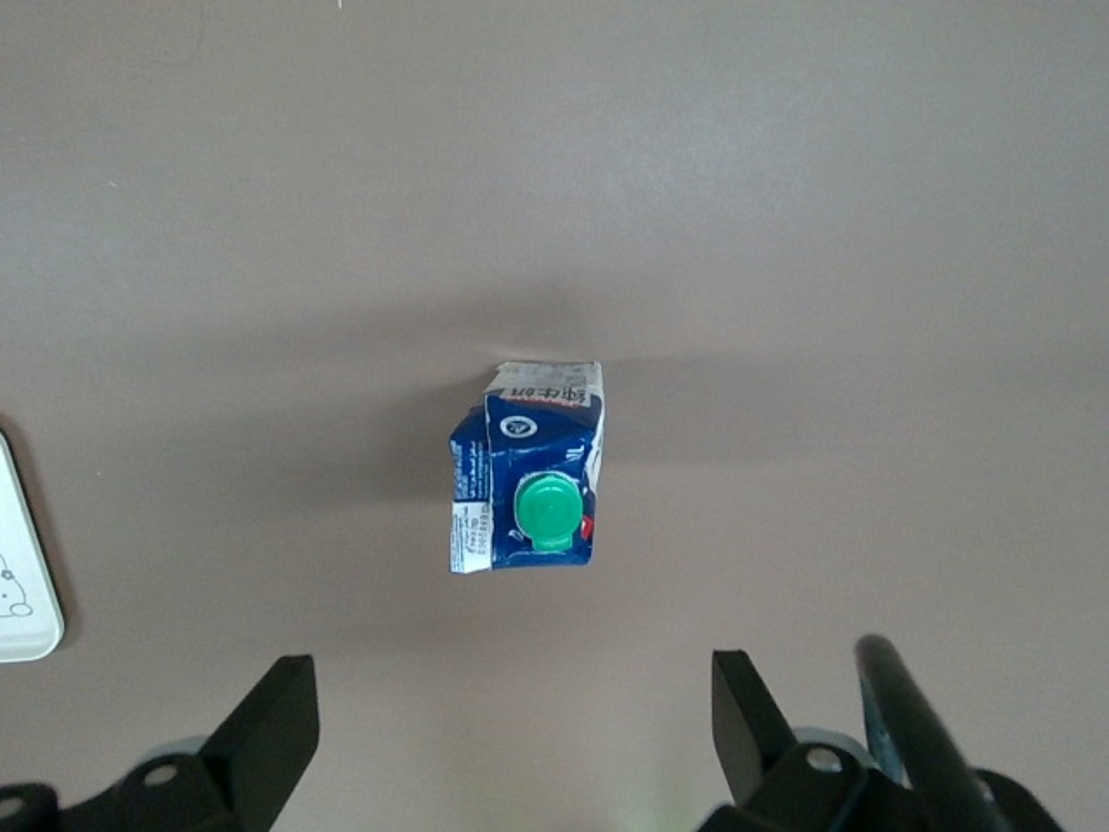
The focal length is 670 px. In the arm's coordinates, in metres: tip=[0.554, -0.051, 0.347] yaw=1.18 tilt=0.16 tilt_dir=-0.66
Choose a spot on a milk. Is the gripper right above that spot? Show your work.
Milk: pixel (531, 494)
Where the gripper would land: (545, 458)
Gap right in the picture ≈ -0.006 m
Gap up in the picture ≈ -0.014 m
Picture right, in the arm's axes = (cos(yaw), sin(yaw)) = (cos(1.18), sin(1.18)) = (0.381, 0.925)
Picture up, in the arm's axes = (-sin(yaw), cos(yaw)) = (-0.925, 0.381)
Move = gap right · picture right + gap up · picture up = -0.006 · (0.381, 0.925) + (-0.014) · (-0.925, 0.381) = (0.011, -0.011) m
New position = tip + move = (0.554, -0.051) + (0.011, -0.011) = (0.565, -0.062) m
Length of the move = √(0.011² + (-0.011)²) = 0.016 m
Lined up (within 0.02 m)? 0.016 < 0.02, so yes
